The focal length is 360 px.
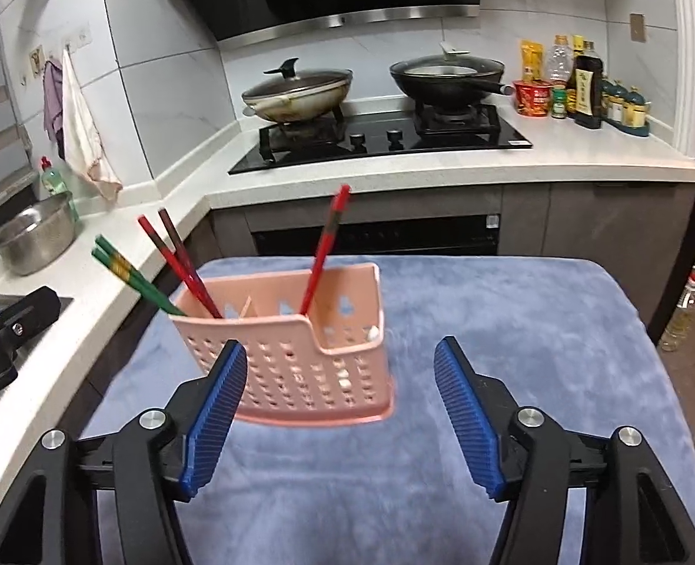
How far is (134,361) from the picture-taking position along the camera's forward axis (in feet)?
1.509

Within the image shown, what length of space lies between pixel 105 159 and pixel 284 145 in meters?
0.496

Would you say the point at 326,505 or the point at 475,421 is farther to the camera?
the point at 326,505

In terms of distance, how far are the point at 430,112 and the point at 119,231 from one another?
34.09 inches

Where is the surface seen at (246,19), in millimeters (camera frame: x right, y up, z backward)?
(-326, 840, -918)

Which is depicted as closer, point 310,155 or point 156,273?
point 156,273

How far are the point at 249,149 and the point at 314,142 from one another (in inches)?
8.97

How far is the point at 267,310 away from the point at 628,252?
0.948 metres

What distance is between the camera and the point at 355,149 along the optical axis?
0.858 m

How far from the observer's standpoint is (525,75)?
0.993m

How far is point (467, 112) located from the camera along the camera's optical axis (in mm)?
881

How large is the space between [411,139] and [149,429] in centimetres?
90.8

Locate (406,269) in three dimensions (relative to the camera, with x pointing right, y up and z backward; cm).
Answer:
(8.8, 1.8, -53.4)

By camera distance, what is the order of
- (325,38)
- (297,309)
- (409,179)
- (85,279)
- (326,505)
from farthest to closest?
1. (325,38)
2. (409,179)
3. (85,279)
4. (297,309)
5. (326,505)

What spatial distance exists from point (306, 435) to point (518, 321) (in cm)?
27.4

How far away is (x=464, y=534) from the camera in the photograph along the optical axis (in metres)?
0.233

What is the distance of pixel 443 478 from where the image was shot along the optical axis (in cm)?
27.8

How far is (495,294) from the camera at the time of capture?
45.3cm

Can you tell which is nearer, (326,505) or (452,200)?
(326,505)

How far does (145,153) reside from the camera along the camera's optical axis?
2.465ft

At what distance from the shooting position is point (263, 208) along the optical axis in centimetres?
81.2

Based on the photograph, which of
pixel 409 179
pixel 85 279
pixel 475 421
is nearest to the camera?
pixel 475 421

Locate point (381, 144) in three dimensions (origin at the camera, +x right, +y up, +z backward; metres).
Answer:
(0.086, 0.342, -0.861)
